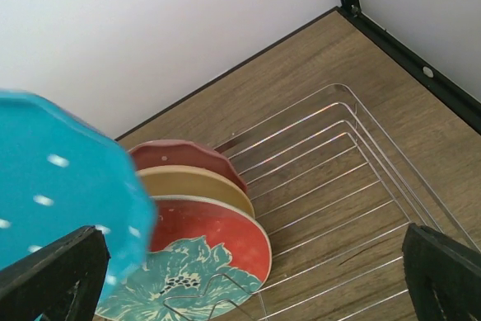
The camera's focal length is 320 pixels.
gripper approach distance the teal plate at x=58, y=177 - 4 inches
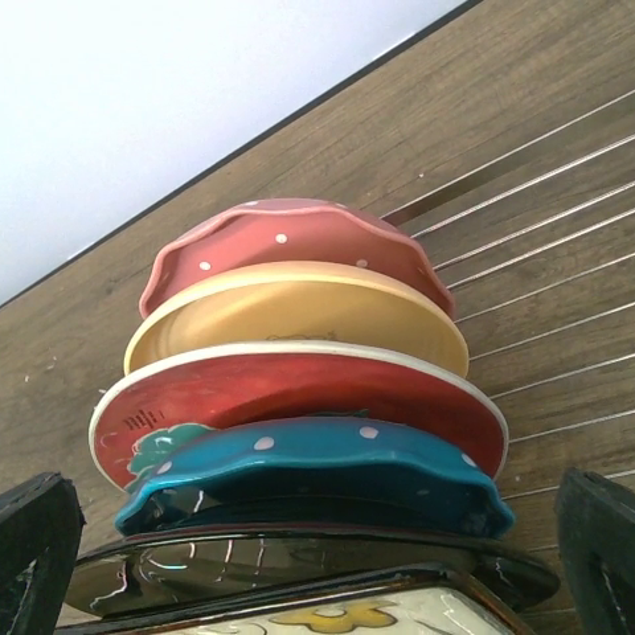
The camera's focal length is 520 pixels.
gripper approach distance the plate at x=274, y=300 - 7 inches
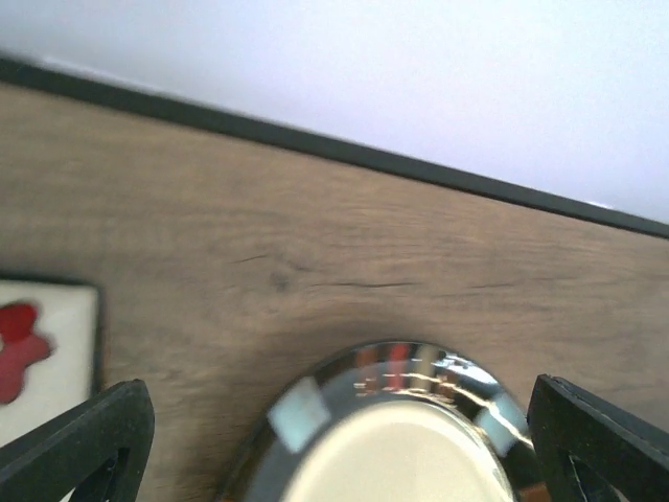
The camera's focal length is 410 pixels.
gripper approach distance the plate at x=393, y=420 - 4 inches
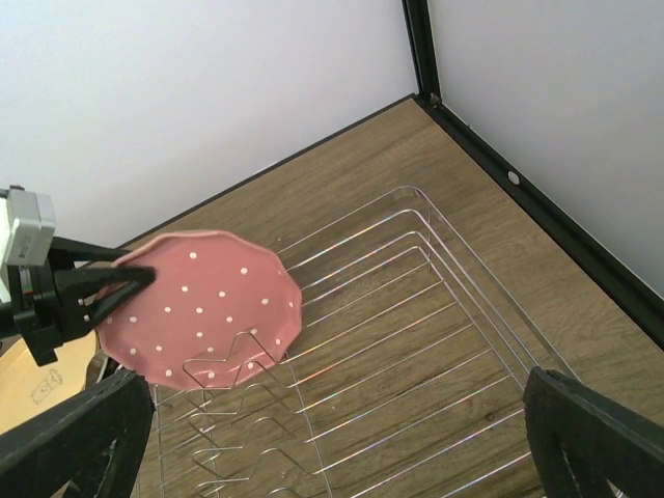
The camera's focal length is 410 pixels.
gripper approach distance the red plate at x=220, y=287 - 11 inches
